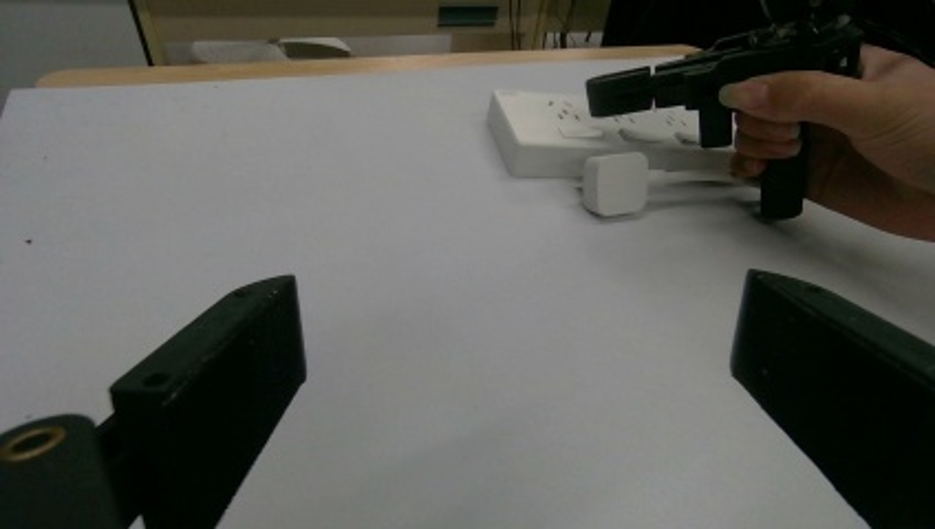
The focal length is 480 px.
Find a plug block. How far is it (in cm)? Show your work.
Position in the image: (614, 184)
Endpoints: (583, 185), (647, 185)
Apparent size = 647 - 583 = 64 px
True size ≈ 3.9 cm
Depth = focal length · true size / apparent size = 480 · 3.9 / 64 = 29.2 cm
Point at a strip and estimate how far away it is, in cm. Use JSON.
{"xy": [552, 126], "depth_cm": 32.8}
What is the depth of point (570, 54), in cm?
61.5
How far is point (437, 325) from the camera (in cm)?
21.3
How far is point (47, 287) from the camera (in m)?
0.202
